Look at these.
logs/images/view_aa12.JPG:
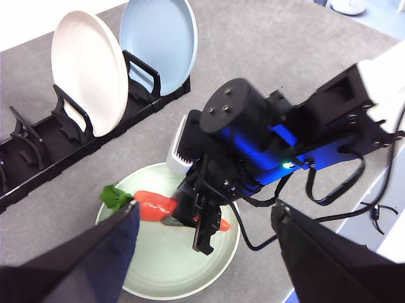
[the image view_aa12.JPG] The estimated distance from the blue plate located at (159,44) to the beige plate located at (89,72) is 6 inches.
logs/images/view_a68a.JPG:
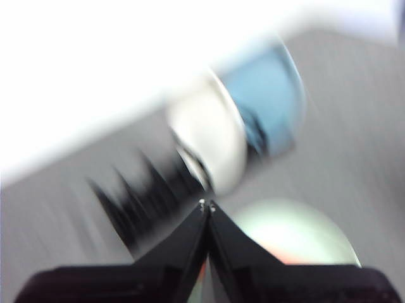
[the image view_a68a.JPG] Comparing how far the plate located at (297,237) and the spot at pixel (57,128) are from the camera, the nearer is the plate located at (297,237).
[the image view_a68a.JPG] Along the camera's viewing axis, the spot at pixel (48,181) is 29 inches out.
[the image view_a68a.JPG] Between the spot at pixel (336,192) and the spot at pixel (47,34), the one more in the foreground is the spot at pixel (336,192).
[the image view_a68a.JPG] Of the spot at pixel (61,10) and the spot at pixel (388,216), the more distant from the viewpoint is the spot at pixel (61,10).
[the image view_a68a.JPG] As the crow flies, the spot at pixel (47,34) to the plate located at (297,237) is 26 inches.
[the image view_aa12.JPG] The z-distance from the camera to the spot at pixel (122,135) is 21 inches.
